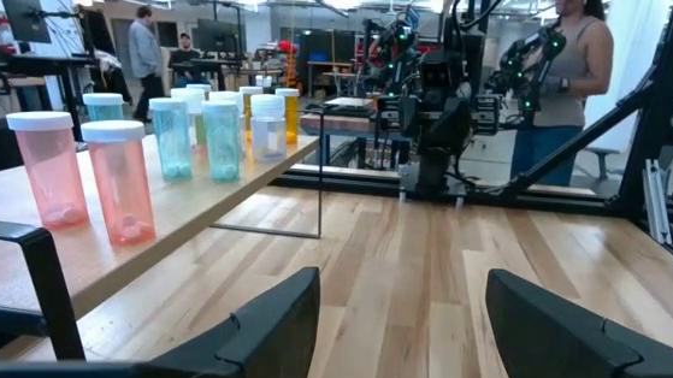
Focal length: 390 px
- A laser rangefinder at the camera fires one pulse that strikes both the white ribbed cap at 93,98 and the pink bottle at 40,127. Does the reflection off the white ribbed cap at 93,98 come back later?
- Yes
- In a depth map coloured red for near and blue for far, would the white ribbed cap at 93,98 be bluer than the pink bottle at 40,127?
- Yes
